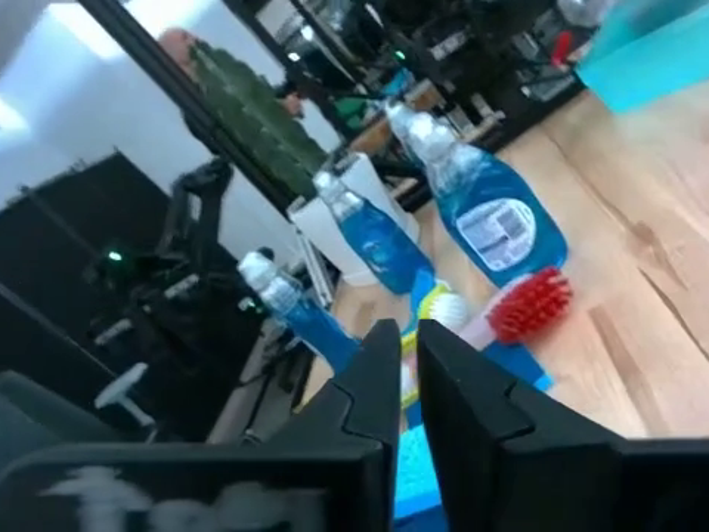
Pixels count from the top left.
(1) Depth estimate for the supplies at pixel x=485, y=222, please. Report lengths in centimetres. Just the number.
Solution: 38
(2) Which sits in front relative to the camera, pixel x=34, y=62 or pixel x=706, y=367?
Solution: pixel x=706, y=367
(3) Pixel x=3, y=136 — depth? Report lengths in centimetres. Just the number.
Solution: 293
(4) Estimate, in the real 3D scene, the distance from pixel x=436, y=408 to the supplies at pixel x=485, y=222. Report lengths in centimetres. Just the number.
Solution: 31
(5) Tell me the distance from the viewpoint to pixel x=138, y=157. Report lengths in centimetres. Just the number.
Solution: 319
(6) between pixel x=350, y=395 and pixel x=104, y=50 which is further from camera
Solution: pixel x=104, y=50
